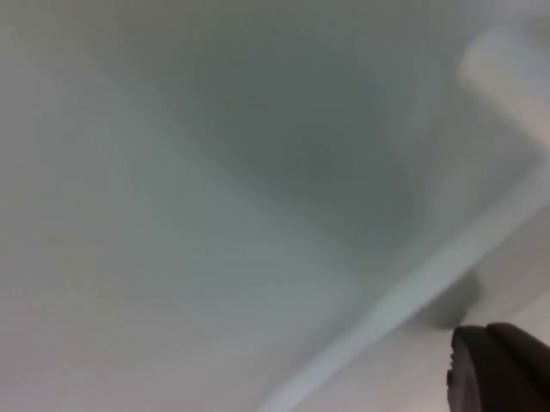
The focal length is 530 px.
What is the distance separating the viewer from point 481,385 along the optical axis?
9.3 centimetres

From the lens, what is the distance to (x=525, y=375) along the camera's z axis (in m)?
0.093

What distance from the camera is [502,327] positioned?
114mm
